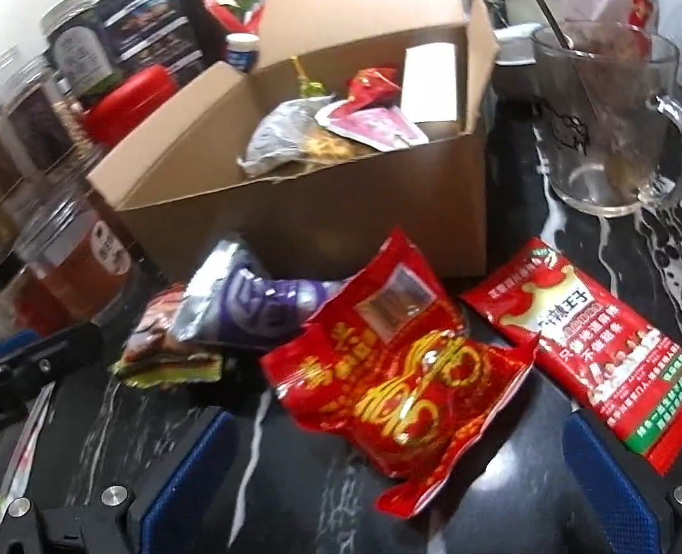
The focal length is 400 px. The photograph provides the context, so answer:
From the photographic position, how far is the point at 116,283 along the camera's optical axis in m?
0.313

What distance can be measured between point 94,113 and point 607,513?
17.40 inches

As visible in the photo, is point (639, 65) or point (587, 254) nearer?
point (639, 65)

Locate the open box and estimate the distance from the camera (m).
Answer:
(313, 214), 0.196 m

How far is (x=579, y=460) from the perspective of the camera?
0.086m

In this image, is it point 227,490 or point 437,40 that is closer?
point 227,490

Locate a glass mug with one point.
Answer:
[621,125]

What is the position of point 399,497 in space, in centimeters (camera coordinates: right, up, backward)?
(1.9, -7.8, -12.4)

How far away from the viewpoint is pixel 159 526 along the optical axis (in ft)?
0.213

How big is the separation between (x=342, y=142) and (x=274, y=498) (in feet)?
0.845

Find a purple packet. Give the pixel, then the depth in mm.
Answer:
(255, 304), 180 mm

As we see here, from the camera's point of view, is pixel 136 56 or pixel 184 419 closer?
pixel 184 419

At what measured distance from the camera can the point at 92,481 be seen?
20.5 centimetres

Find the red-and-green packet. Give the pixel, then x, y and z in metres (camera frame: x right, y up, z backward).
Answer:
(596, 349), at (0.111, -0.032, -0.145)

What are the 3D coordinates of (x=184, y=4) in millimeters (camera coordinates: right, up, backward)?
(-196, 316, -358)

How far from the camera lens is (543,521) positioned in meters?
0.117

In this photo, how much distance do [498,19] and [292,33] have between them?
0.485 meters

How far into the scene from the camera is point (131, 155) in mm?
268

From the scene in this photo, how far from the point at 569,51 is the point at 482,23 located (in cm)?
6.1

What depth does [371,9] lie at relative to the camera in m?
0.333

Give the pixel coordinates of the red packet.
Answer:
(403, 375)

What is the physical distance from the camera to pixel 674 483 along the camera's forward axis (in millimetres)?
100
